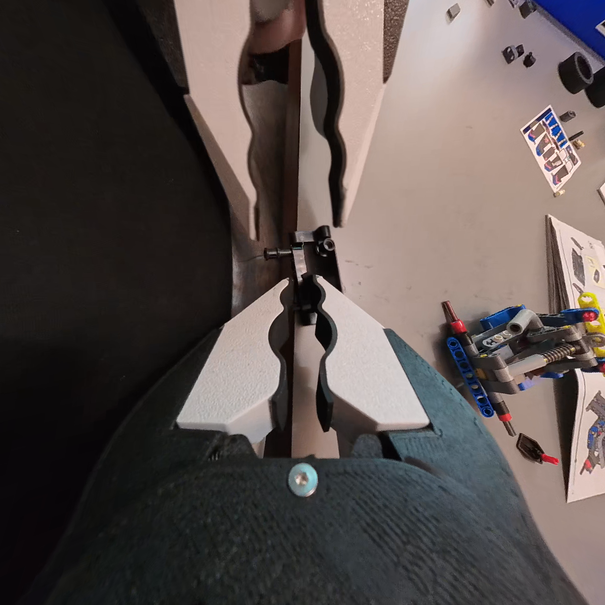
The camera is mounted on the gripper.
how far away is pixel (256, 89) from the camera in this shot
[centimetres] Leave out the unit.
16.8
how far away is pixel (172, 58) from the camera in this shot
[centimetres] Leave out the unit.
8.9
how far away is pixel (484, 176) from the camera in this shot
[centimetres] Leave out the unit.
23.5
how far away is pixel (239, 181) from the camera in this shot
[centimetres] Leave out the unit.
11.4
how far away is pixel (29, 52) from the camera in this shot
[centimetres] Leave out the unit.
7.1
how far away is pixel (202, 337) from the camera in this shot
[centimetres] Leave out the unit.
11.8
